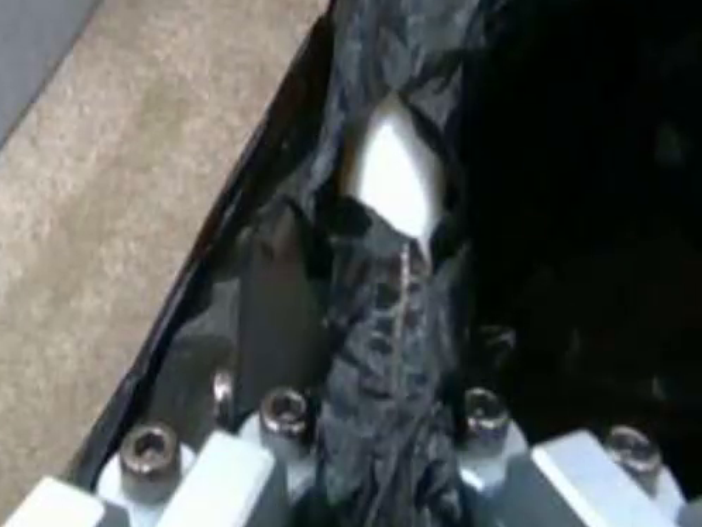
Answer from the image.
The estimated depth of pixel x=202, y=50 from the camera is 0.613 m.
Measured from the camera, pixel x=165, y=140 is 0.557 m away.
From where the picture was taken, pixel x=205, y=23 is about 0.629 m away.
Pixel x=405, y=6 has a depth from the camera of 0.118 m.
